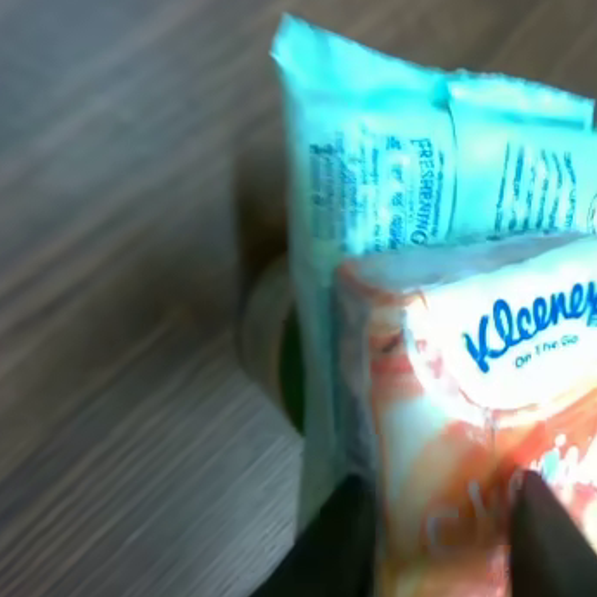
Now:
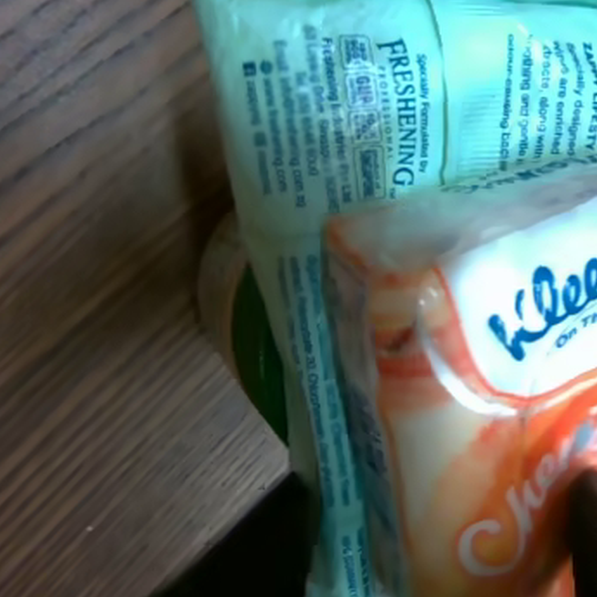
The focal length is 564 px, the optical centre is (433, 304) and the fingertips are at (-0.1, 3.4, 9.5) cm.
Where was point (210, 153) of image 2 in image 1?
[264, 209]
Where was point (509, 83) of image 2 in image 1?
[505, 176]
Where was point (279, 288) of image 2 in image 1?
[317, 312]
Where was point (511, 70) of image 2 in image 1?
[507, 167]
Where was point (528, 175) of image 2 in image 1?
[500, 238]
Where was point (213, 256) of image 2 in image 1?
[259, 298]
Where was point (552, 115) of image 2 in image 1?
[537, 203]
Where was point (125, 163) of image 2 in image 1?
[191, 216]
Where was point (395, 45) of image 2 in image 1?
[422, 142]
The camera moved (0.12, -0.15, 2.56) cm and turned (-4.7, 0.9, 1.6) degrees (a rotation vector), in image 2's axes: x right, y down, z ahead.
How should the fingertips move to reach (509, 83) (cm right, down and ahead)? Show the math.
Match in image 1: (505, 176)
Lens distortion: small
Without the rotation = (505, 176) rotated by (4.7, -0.9, -1.6) degrees = (493, 125)
Parallax in y = 125 − 83 = 42 px
Pixels from centre = 125 − 304 = -179 px
Depth = (focal length × move down − pixels from centre × move ahead) / parallax = (564 × (-0.15) − (-179) × 2.56) / 42 = (-84.6 − (-458.24)) / 42 = 373.64 / 42 = 8.9 cm
Right of the camera = (x − centre x) × depth / focal length = (509 − 433) × 8.9 / 564 = 1.2 cm
Down from the camera = (y − centre y) × depth / focal length = (83 − 304) × 8.9 / 564 = -3.5 cm
From the fingertips = (right, down, depth) − fingertips = (1.2, -3.5, 8.9) − (-0.1, 3.4, 9.5) = (1.3, -6.9, -0.6) cm
Between the fingers? no
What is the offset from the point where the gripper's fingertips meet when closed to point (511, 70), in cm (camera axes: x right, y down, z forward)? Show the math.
Match in image 1: (507, 167)
Lens distortion: small
Without the rotation = (507, 167) rotated by (4.7, -0.9, -1.6) degrees = (495, 115)
Parallax in y = 115 − 70 = 45 px
Pixels from centre = 115 − 304 = -189 px
Depth = (focal length × move down − pixels from centre × move ahead) / parallax = (564 × (-0.15) − (-189) × 2.56) / 45 = (-84.6 − (-483.84)) / 45 = 399.24 / 45 = 8.9 cm
Right of the camera = (x − centre x) × depth / focal length = (511 − 433) × 8.9 / 564 = 1.2 cm
Down from the camera = (y − centre y) × depth / focal length = (70 − 304) × 8.9 / 564 = -3.7 cm
From the fingertips = (right, down, depth) − fingertips = (1.2, -3.7, 8.9) − (-0.1, 3.4, 9.5) = (1.3, -7.1, -0.6) cm
Between the fingers? no
